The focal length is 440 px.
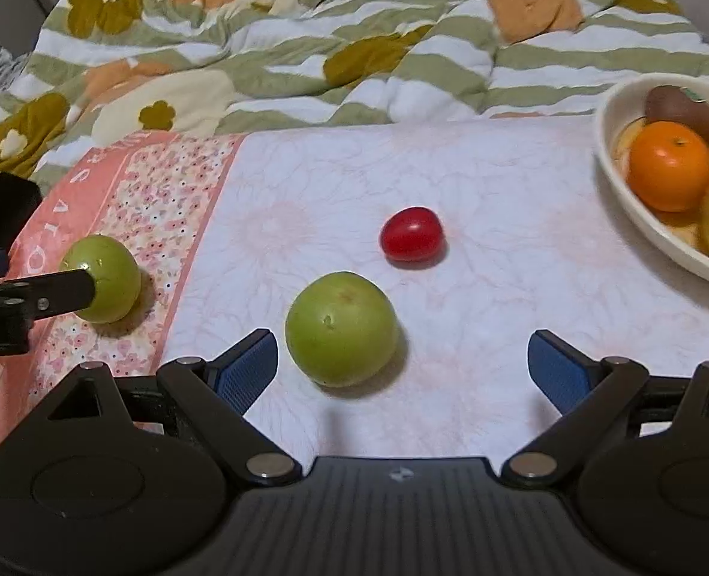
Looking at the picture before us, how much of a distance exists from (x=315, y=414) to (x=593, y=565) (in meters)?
0.184

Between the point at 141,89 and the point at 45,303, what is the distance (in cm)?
69.9

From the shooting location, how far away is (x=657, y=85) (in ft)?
0.844

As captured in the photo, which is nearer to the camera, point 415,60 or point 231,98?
point 415,60

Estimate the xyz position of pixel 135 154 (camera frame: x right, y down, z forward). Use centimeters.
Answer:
(-19.7, -11.1, 35.2)

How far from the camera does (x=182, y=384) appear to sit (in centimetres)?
8.8

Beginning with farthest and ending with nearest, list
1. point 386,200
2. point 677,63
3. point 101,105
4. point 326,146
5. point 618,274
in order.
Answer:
point 101,105 > point 677,63 > point 326,146 > point 386,200 > point 618,274

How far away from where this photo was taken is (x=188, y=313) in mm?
259

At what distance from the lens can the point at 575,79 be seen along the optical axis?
60.1cm

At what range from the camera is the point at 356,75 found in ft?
2.193

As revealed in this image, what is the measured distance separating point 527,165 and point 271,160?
18.2cm

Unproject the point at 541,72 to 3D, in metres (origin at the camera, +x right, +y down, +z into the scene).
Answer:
(0.304, -0.350, 0.629)

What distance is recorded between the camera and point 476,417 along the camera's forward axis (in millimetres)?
200

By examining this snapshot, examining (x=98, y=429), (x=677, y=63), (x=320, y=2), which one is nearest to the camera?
(x=98, y=429)

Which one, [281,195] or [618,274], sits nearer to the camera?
[618,274]

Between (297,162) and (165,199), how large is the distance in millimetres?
107

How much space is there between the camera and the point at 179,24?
825 millimetres

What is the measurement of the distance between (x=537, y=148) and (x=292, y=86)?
1.677 feet

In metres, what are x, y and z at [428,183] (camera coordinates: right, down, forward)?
(0.047, -0.066, 0.279)

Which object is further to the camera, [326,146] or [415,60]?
[415,60]

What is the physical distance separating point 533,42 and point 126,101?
2.467 feet

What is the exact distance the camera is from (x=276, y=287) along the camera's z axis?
258 millimetres

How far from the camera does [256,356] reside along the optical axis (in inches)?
4.88
